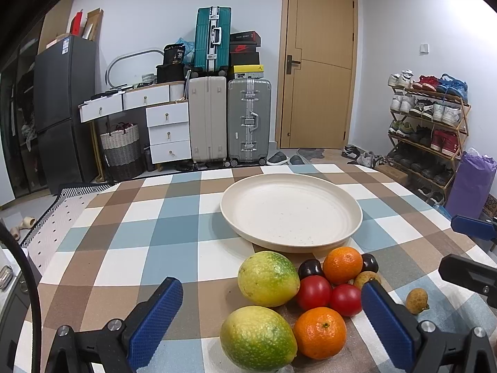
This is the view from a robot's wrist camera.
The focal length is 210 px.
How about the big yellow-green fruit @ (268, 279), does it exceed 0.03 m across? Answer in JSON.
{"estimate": true}

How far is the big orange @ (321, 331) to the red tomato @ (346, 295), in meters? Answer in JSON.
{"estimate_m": 0.051}

